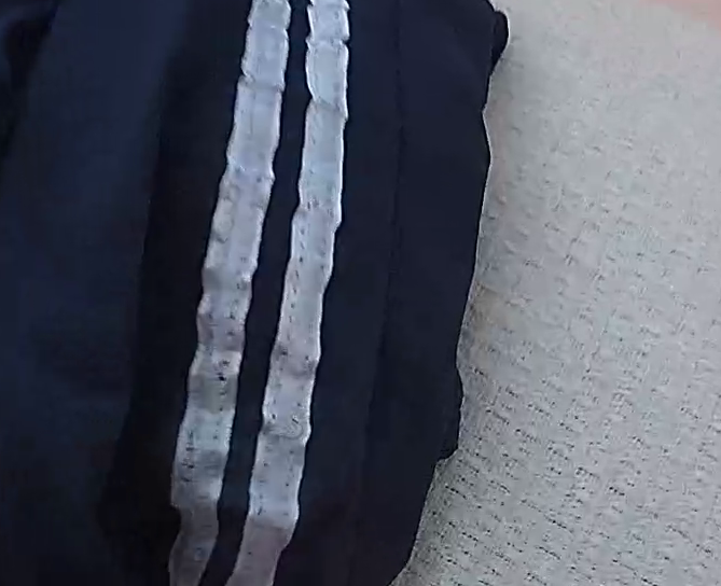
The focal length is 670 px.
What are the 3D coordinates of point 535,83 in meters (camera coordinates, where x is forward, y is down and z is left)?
(0.305, -0.104, -0.084)

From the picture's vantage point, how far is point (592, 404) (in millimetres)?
229

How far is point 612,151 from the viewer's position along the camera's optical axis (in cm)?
28.1

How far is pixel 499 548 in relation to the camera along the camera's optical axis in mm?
210

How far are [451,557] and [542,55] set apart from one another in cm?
24.3

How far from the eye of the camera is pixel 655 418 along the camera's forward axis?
22.3cm

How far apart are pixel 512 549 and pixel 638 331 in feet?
0.317

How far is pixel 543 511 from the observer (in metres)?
0.214

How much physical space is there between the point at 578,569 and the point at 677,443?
0.059 m

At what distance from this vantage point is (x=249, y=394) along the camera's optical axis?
6.10 inches

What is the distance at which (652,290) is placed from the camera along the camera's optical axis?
0.248 m

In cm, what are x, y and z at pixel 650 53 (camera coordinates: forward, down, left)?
(30.9, -13.2, -14.9)

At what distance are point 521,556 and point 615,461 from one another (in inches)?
1.90

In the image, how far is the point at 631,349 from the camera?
237 millimetres

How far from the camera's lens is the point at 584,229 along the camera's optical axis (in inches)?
10.37

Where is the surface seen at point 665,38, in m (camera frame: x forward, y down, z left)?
(0.314, -0.145, -0.162)
